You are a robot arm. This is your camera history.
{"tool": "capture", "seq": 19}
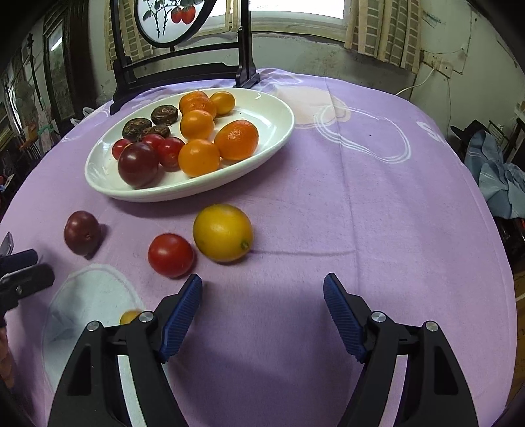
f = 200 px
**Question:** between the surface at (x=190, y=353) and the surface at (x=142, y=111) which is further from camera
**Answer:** surface at (x=142, y=111)

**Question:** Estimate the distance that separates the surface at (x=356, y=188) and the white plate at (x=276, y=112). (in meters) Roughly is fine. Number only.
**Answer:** 0.14

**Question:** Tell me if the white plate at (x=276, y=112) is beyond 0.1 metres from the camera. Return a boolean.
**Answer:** true

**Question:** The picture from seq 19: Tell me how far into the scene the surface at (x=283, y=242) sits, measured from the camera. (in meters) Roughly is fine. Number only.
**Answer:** 0.15

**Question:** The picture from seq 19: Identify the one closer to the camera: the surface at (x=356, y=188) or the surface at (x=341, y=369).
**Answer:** surface at (x=341, y=369)

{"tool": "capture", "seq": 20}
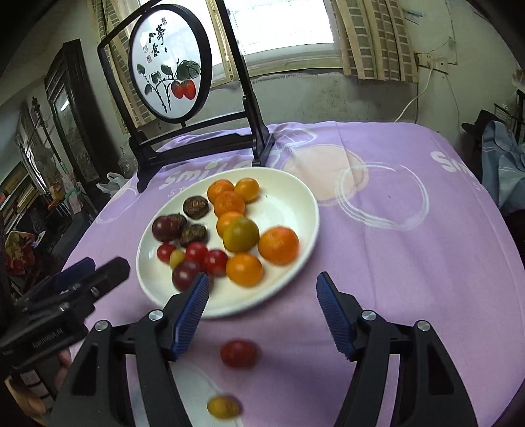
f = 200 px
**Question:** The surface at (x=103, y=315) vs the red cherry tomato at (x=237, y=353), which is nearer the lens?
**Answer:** red cherry tomato at (x=237, y=353)

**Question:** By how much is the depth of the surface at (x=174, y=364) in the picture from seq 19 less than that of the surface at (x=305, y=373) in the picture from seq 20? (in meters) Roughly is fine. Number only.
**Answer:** 0.05

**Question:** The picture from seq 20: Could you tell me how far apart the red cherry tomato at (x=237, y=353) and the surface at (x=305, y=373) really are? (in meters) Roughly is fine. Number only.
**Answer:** 0.06

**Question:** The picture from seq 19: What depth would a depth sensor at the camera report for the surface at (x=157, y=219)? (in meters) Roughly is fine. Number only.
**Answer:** 0.16

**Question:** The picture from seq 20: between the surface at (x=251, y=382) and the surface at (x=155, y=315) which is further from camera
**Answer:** surface at (x=251, y=382)

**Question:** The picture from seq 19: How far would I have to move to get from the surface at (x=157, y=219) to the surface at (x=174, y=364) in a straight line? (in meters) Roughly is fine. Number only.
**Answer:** 0.12

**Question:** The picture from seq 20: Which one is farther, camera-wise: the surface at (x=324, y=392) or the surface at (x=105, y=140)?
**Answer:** surface at (x=105, y=140)

